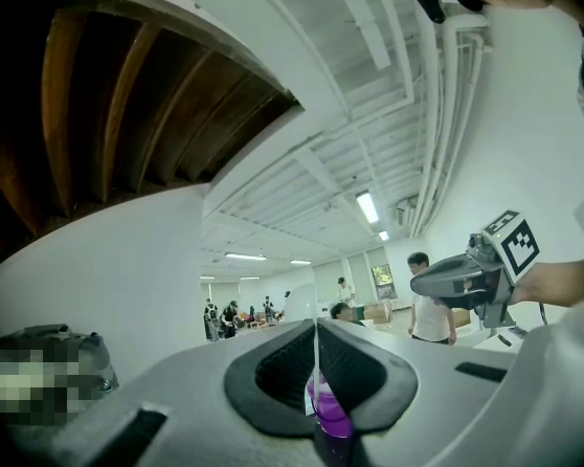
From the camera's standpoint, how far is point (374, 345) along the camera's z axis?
0.196 feet

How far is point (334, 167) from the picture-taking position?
1885 millimetres

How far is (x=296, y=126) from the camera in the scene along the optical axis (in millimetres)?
1074

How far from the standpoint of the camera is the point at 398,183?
7.504ft

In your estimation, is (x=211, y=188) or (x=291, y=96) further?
(x=211, y=188)

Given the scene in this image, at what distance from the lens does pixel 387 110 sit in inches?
34.13

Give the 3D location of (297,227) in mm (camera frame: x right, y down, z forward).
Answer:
(128, -131, 3556)

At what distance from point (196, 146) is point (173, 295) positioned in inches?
48.27

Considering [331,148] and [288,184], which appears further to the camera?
[288,184]

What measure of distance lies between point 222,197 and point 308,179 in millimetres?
1102

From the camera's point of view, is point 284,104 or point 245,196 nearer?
point 284,104

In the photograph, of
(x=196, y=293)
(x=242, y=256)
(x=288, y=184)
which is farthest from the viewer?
(x=242, y=256)

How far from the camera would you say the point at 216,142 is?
112.9 cm

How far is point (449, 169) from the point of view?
1.35 m

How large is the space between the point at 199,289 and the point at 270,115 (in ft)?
5.42

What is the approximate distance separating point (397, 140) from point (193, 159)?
2.12 meters

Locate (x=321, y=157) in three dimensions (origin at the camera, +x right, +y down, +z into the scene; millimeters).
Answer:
(329, -878, 1710)

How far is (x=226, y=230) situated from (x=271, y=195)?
1401mm

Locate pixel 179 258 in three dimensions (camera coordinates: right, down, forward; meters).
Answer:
(-1.018, 0.210, 1.284)

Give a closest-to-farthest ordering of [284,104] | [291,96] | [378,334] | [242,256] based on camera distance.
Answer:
[378,334], [291,96], [284,104], [242,256]

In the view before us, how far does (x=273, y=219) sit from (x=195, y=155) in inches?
76.40

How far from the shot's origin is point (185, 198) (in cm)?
146.9

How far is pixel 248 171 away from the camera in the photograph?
57.59 inches
